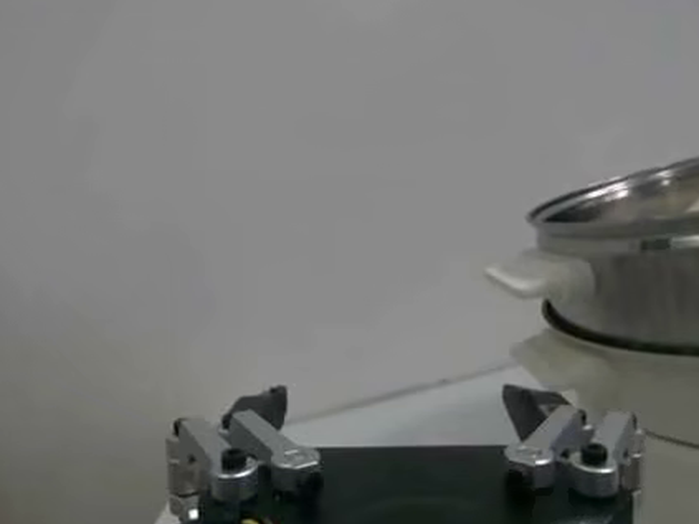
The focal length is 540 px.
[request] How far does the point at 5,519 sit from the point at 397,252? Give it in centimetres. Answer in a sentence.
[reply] As the crow flies, the point at 397,252 to the point at 5,519 is 63.3 cm.
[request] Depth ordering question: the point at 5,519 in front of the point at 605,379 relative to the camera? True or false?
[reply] False.
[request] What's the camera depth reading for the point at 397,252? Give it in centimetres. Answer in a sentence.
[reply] Relative to the camera, the point at 397,252 sits at a depth of 67.8 cm.
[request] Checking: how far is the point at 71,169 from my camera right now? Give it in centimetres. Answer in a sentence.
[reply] The point at 71,169 is at a depth of 66.1 cm.
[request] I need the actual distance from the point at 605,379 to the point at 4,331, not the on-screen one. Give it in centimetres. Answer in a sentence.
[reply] A straight line from the point at 605,379 to the point at 4,331 would be 69.8 cm long.
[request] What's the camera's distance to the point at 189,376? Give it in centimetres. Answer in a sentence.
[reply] The photo places the point at 189,376 at a depth of 70.2 cm.
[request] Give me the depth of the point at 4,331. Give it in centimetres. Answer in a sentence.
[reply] Looking through the camera, the point at 4,331 is about 69.3 cm away.
